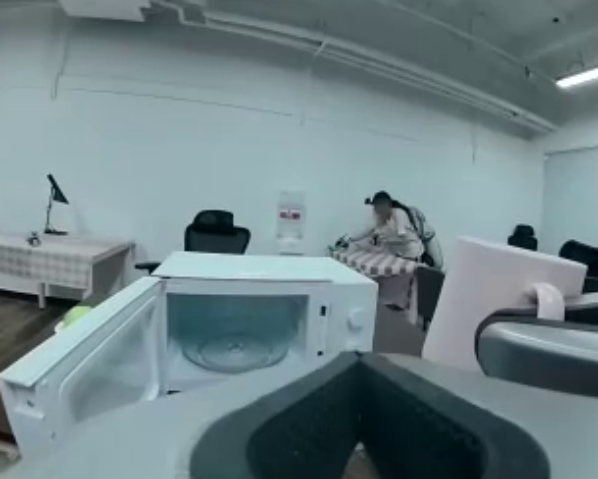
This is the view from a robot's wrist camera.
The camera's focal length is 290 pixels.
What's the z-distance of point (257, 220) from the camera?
About 299.8 centimeters.
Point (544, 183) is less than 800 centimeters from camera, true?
Yes.
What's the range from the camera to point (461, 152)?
About 342.8 centimeters.
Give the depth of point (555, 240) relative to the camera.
About 346.2 centimeters.
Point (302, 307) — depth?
About 66.0 centimeters.
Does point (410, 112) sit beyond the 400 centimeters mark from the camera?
No.
